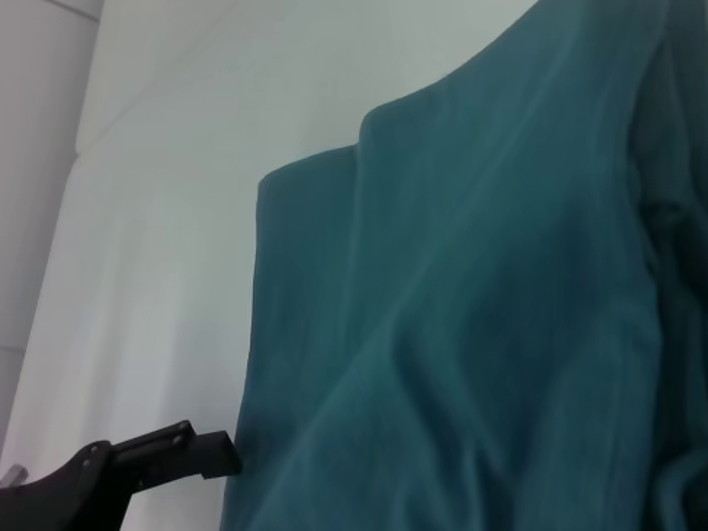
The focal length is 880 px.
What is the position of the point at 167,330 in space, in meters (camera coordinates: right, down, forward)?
(-0.126, 0.044, 0.598)

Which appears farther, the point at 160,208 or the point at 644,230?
the point at 160,208

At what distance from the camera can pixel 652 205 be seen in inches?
10.06

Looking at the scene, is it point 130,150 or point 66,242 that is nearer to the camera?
point 130,150

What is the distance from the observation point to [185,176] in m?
0.652

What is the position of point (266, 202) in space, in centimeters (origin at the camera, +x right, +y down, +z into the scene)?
(-4.7, -3.3, 46.9)

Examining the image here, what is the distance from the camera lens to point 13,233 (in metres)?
0.972

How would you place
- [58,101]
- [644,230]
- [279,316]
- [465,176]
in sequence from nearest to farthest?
[644,230]
[465,176]
[279,316]
[58,101]

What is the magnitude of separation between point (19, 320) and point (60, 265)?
4.90 inches

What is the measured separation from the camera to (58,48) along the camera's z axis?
1021 millimetres

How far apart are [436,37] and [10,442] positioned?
64.9 centimetres

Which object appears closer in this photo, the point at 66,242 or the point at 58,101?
the point at 66,242

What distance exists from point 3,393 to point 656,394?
33.52 inches

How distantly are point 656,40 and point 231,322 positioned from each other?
12.47 inches

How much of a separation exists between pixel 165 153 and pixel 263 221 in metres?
0.268

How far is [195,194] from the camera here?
625 millimetres

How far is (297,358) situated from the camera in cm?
41.2

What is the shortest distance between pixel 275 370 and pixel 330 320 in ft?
0.151

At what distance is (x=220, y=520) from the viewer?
1.506 ft

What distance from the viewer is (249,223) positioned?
1.757 feet

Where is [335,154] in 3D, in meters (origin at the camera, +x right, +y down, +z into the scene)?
(-0.009, -0.054, 0.425)

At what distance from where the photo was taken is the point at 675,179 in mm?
253

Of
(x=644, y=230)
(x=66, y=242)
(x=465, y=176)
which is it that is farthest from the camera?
(x=66, y=242)
